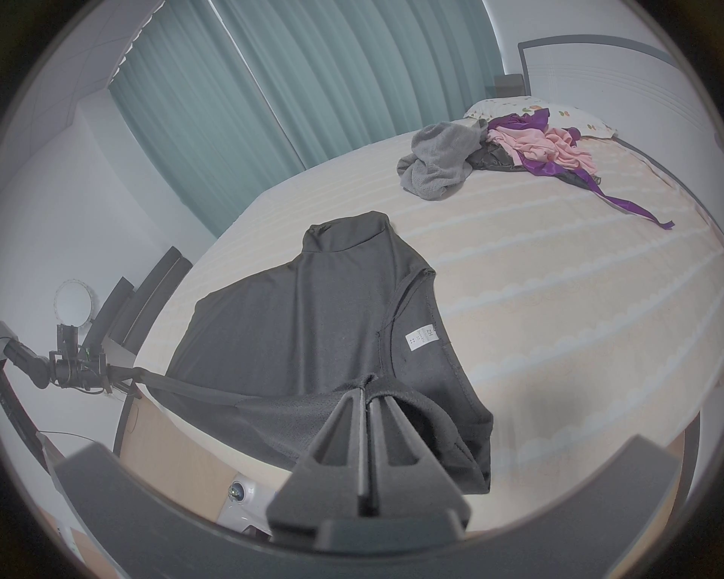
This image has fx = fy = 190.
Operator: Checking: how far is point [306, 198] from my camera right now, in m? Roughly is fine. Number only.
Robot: 0.69
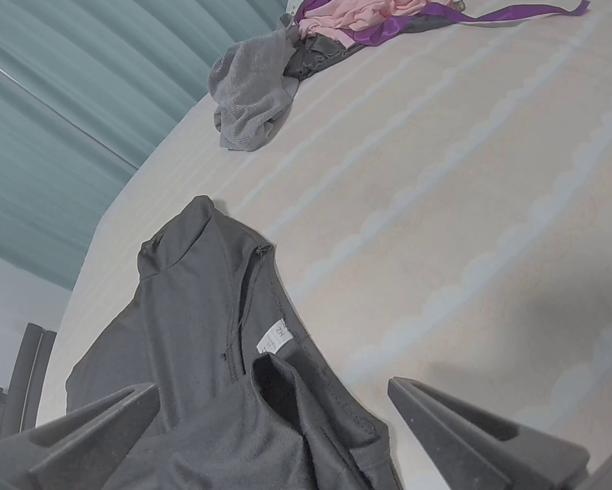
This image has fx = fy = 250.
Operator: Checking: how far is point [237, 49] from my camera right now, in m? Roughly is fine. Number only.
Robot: 0.34
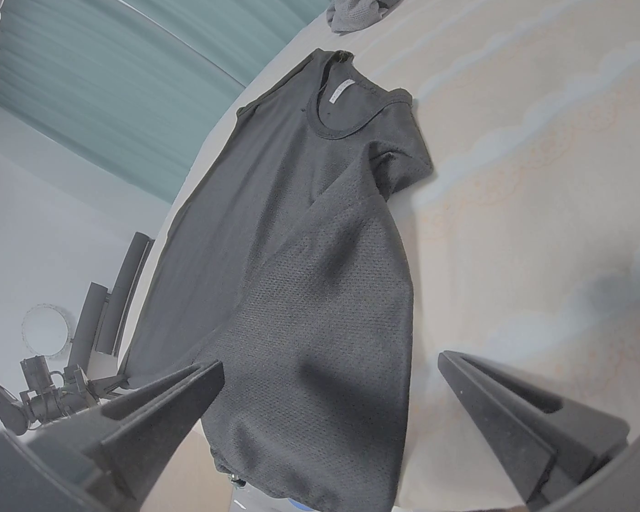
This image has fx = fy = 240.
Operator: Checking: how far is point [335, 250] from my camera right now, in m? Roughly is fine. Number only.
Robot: 0.11
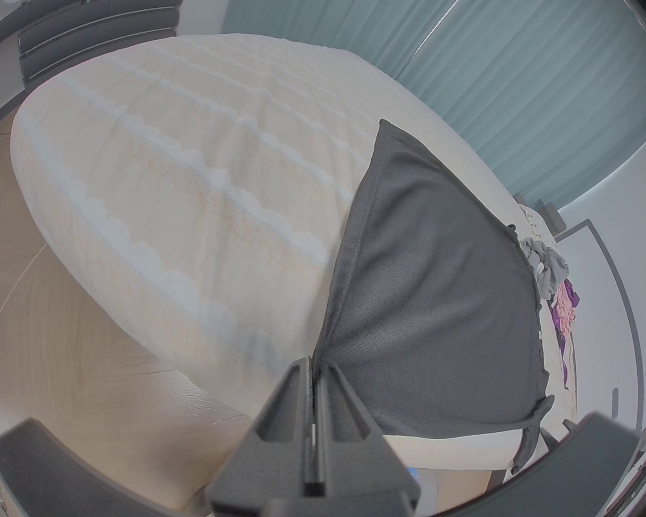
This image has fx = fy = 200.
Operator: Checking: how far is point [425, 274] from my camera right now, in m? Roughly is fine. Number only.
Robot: 0.17
